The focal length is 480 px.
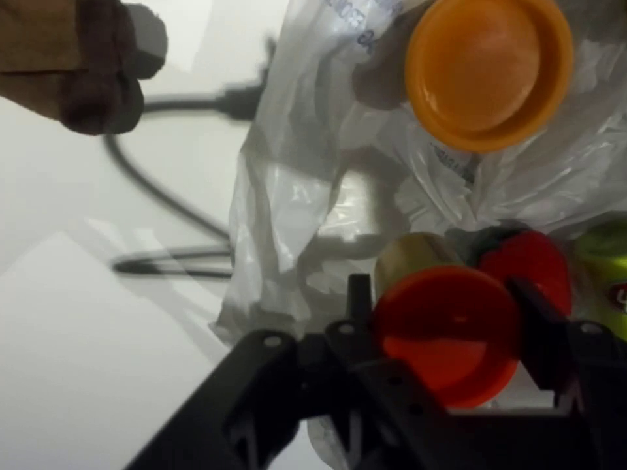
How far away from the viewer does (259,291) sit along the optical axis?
161 mm

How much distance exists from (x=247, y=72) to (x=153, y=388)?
0.210 meters

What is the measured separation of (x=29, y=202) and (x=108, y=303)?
67 millimetres

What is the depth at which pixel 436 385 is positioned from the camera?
0.151m

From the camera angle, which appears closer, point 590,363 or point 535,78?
point 590,363

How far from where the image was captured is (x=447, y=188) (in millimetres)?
212

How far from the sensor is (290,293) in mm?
177

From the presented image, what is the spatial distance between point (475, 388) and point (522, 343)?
2.1 cm

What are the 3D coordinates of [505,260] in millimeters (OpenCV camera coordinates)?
(82, 11, 200)

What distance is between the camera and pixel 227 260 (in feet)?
0.844

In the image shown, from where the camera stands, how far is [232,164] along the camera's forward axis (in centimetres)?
22.8

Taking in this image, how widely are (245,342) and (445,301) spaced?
2.51 inches

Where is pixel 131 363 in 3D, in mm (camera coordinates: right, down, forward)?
(-111, 79, 303)

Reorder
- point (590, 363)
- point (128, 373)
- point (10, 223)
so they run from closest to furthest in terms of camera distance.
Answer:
point (590, 363)
point (10, 223)
point (128, 373)

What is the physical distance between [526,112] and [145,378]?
0.879 ft

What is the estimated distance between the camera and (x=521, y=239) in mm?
205

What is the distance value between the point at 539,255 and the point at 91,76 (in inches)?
7.40

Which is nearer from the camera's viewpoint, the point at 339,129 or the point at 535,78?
the point at 535,78

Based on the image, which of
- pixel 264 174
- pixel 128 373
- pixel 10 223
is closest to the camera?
pixel 264 174

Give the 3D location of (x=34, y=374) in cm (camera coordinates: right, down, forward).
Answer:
(-17.3, 8.7, 31.4)

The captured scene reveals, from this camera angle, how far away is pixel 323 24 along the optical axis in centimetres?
15.2

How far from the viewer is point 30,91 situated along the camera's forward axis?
0.600ft
